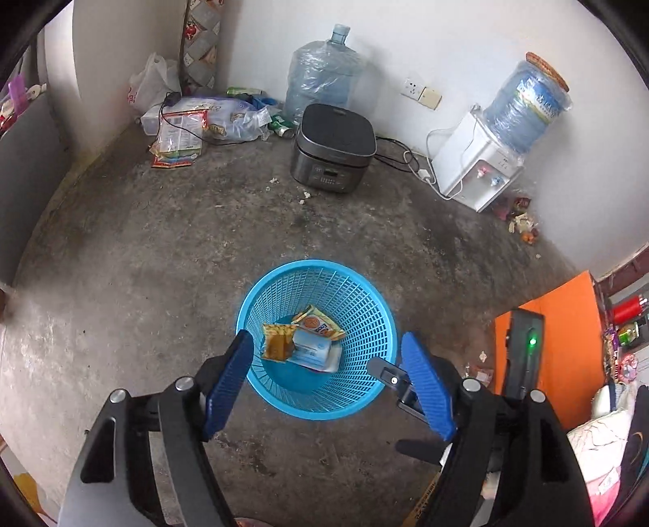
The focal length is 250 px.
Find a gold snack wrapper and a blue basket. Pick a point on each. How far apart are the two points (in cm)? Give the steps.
Gold snack wrapper: pixel (314, 321), depth ≈ 51.0 cm
Blue basket: pixel (336, 290), depth ≈ 46.4 cm
Gap in the image plane ≈ 8.1 cm
Depth gap = 51.0 - 46.4 = 4.6 cm
Total distance = √(gap in the image plane² + depth gap²) = √(8.1² + 4.6²) = 9.3 cm
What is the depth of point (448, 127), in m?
0.91
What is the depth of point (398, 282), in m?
0.70
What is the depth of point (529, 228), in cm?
107.6
